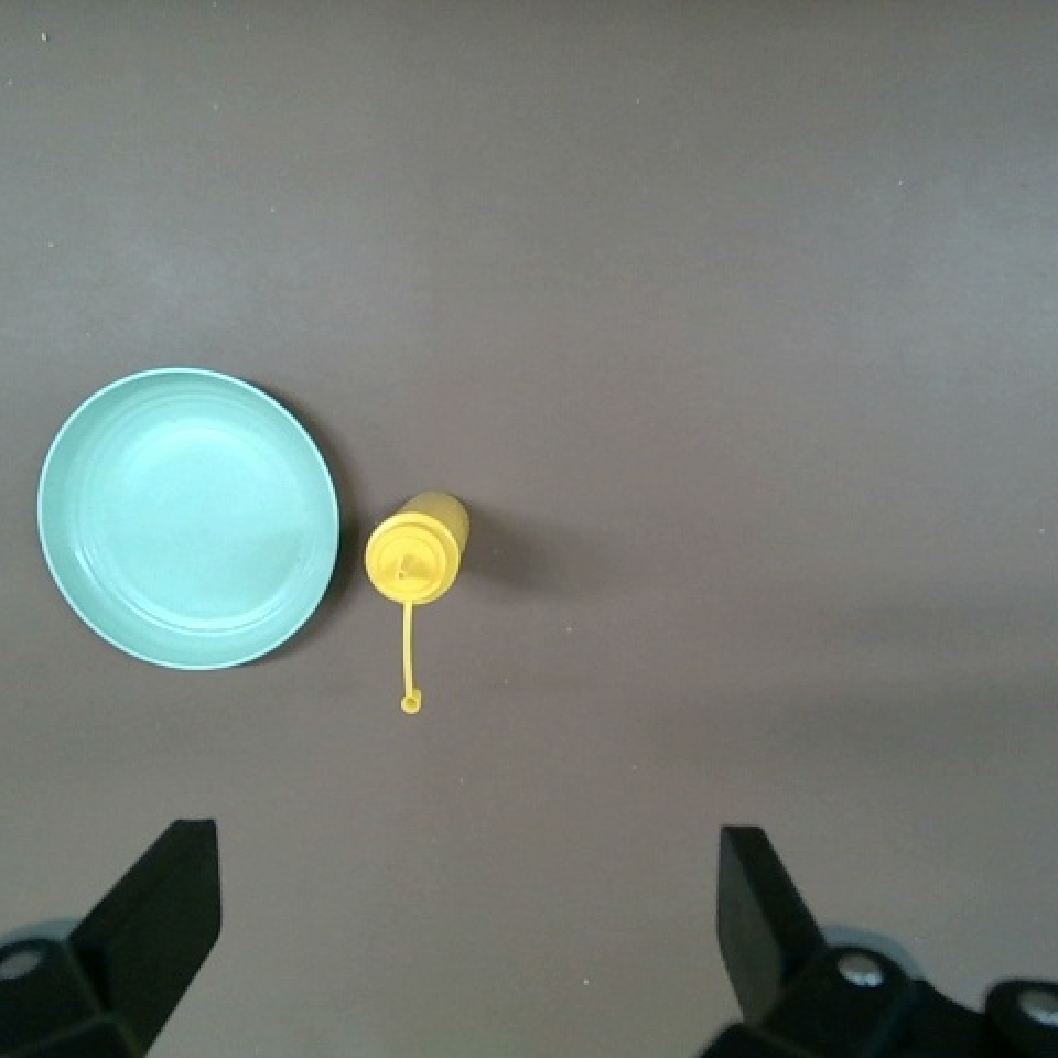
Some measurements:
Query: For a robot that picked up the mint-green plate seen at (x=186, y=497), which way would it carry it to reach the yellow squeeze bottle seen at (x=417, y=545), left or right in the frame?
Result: Right
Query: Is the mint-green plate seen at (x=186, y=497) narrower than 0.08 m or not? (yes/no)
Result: No
